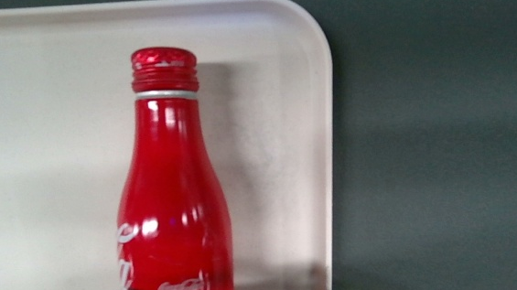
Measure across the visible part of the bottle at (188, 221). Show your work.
Real size ≈ 4.7 cm
Edge pixels: (118, 225), (230, 220)
Size in the image = √((230 - 118)² + (225 - 220)²) = 112 px
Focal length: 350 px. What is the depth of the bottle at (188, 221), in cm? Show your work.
Depth = focal length × real size / size in the image = 350 × 4.7 / 112 = 14.7 cm
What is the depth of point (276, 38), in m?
0.173
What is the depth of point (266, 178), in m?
0.182
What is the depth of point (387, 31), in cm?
17.0
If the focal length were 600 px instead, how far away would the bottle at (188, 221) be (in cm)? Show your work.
Depth = focal length × real size / size in the image = 600 × 4.7 / 112 = 25.2 cm
